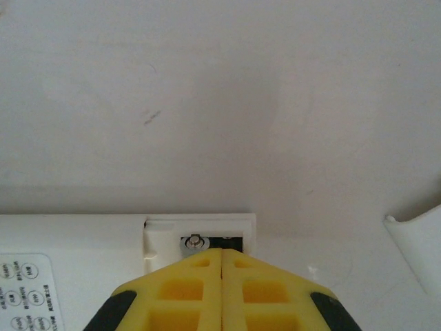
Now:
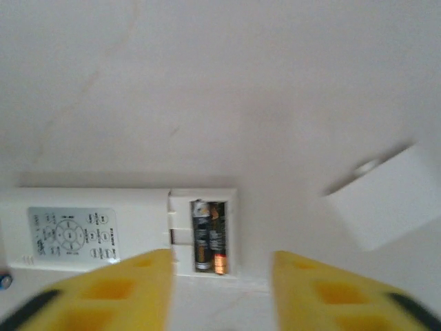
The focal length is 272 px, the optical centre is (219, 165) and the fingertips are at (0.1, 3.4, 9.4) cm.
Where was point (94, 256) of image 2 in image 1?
[19, 327]
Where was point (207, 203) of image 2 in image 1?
[209, 238]
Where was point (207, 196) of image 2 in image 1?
[209, 228]
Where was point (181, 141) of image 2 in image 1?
[164, 134]
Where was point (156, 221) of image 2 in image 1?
[123, 270]
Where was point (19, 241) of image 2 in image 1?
out of view
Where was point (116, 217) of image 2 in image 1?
[53, 267]
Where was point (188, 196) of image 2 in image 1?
[177, 229]
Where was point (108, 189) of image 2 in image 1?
[37, 220]
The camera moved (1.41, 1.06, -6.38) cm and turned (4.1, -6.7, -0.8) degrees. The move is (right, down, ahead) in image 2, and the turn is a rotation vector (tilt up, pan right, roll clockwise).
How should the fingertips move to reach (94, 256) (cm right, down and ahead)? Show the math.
Match in image 1: (19, 327)
Lens distortion: small
Without the rotation = (19, 327) rotated by (-4.1, 6.7, 0.8) degrees = (55, 338)
Disparity in y = 338 - 256 = 82 px
Pixels from centre = 338 - 165 = 173 px
Depth = (focal length · move down - pixels from centre · move ahead) / disparity = (272 · 1.06 - 173 · (-6.38)) / 82 = (288.32 - (-1103.74)) / 82 = 1392.06 / 82 = 17.0 cm
Right of the camera = (x - centre x) · depth / focal length = (94 - 219) · 17.0 / 272 = -7.8 cm
Down from the camera = (y - centre y) · depth / focal length = (256 - 165) · 17.0 / 272 = 5.7 cm
Offset = (right, down, depth) - fingertips = (-7.8, 5.7, 17.0) - (0.1, 3.4, 9.4) = (-7.9, 2.3, 7.6) cm
Would the fingertips close on that exact spot? no
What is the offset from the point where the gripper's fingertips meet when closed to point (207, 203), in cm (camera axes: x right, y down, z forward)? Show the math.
Match in image 1: (209, 238)
Lens distortion: small
Without the rotation = (209, 238) rotated by (-4.1, 6.7, 0.8) degrees = (240, 260)
Disparity in y = 260 - 203 = 57 px
Pixels from centre = 260 - 165 = 95 px
Depth = (focal length · move down - pixels from centre · move ahead) / disparity = (272 · 1.06 - 95 · (-6.38)) / 57 = (288.32 - (-606.1)) / 57 = 894.42 / 57 = 15.7 cm
Right of the camera = (x - centre x) · depth / focal length = (207 - 219) · 15.7 / 272 = -0.7 cm
Down from the camera = (y - centre y) · depth / focal length = (203 - 165) · 15.7 / 272 = 2.2 cm
Offset = (right, down, depth) - fingertips = (-0.7, 2.2, 15.7) - (0.1, 3.4, 9.4) = (-0.8, -1.2, 6.3) cm
Would the fingertips close on that exact spot? no
